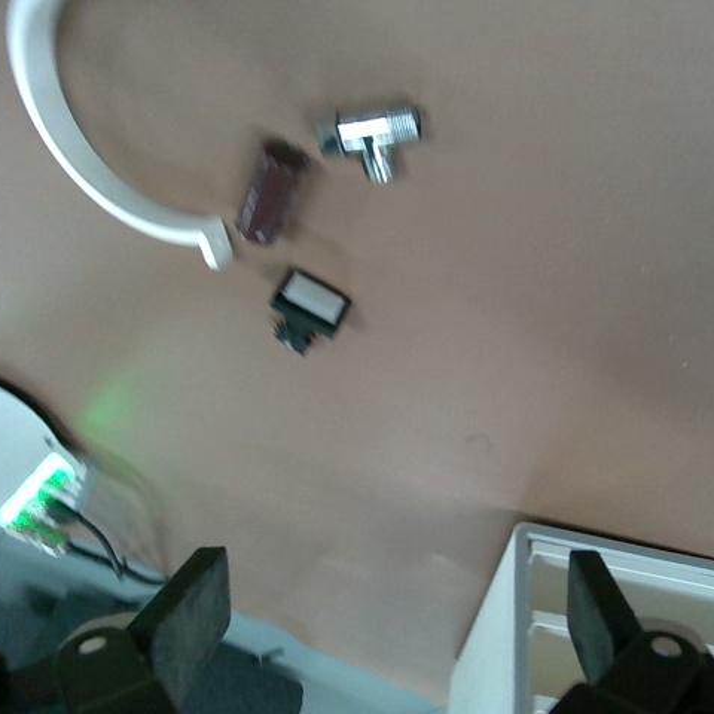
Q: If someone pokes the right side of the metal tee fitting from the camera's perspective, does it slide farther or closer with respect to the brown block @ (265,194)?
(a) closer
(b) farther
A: a
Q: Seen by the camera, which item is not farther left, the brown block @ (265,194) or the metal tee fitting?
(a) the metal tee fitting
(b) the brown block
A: a
